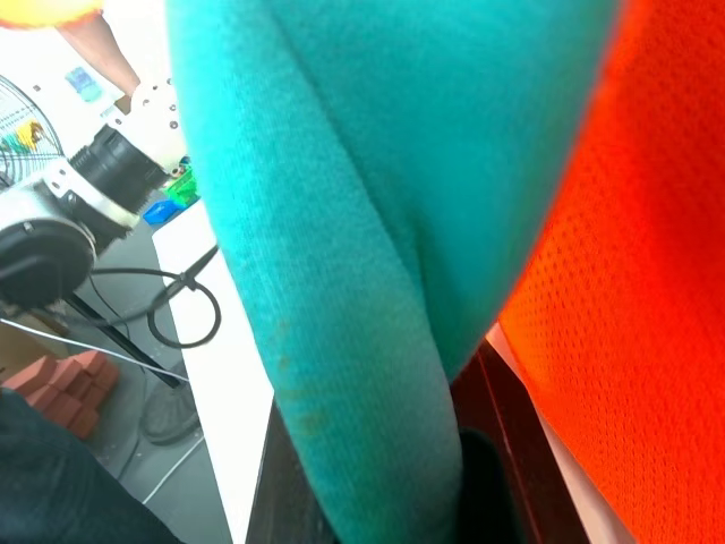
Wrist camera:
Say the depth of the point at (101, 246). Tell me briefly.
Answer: Somewhere near 11.5 inches.
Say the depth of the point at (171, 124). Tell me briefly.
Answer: Somewhere near 10.8 inches.
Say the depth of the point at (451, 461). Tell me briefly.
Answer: Somewhere near 2.2 inches.
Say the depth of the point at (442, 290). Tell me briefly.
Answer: Somewhere near 2.4 inches.
